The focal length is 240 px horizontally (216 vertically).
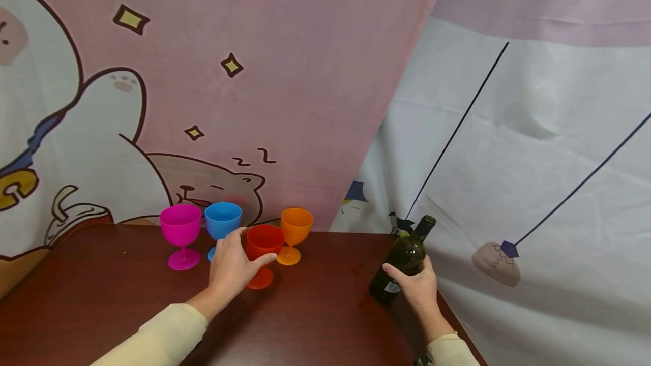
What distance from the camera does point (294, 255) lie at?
0.704 meters

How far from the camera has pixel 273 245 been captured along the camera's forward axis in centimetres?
52.8

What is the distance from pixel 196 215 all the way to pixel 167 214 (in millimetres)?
58

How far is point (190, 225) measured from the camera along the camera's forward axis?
1.794 ft

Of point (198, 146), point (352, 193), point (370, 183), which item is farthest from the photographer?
point (352, 193)

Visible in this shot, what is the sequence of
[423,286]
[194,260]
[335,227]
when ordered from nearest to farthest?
[423,286], [194,260], [335,227]

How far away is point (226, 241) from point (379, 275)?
0.416 metres

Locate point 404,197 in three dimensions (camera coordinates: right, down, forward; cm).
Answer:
(27.5, 4.8, 76.3)

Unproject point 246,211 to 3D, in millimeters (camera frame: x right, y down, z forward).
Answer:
(-216, 91, 715)

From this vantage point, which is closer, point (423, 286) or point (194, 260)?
point (423, 286)

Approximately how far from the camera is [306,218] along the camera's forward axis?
0.621 m

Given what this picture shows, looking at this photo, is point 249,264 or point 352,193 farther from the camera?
point 352,193

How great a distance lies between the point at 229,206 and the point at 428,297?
0.502 meters

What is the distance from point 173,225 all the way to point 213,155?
0.644 ft

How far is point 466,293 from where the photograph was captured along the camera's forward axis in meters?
0.589

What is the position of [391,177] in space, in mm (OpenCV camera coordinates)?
(224, -25, 736)

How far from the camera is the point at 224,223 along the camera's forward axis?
562 millimetres

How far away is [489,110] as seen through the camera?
0.551 meters

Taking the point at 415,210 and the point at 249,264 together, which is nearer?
the point at 249,264

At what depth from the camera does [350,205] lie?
78.0 centimetres

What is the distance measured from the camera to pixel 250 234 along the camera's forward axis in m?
0.526

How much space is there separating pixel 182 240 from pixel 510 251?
704 mm

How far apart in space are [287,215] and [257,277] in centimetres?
19.6
